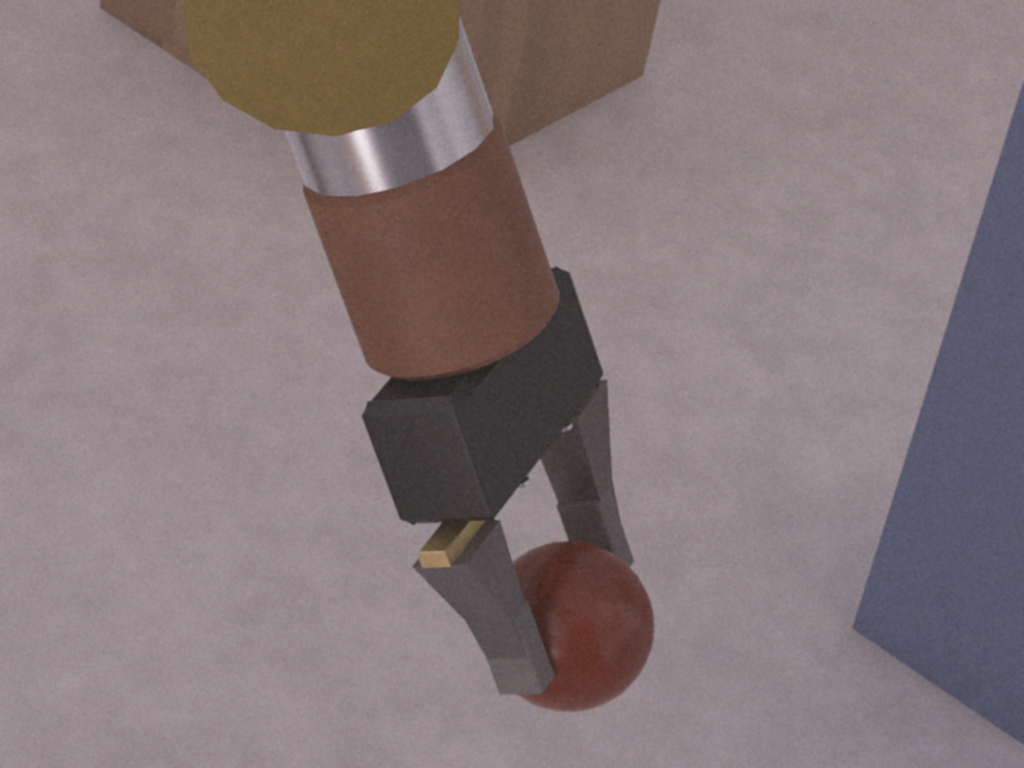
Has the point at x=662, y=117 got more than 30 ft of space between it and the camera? No.
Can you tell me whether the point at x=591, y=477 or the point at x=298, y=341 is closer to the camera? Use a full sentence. Between the point at x=591, y=477 and the point at x=298, y=341, the lens is nearest to the point at x=591, y=477.
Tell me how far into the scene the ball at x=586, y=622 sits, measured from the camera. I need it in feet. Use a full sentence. The distance between the lens and the ball at x=586, y=622 is 3.7 ft.
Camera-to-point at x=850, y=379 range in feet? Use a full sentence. The estimated depth of the point at x=850, y=379 from the camera is 11.3 ft.
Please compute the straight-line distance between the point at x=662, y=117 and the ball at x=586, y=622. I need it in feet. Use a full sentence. The actual distance between the point at x=662, y=117 and the ball at x=586, y=622 is close to 8.8 ft.
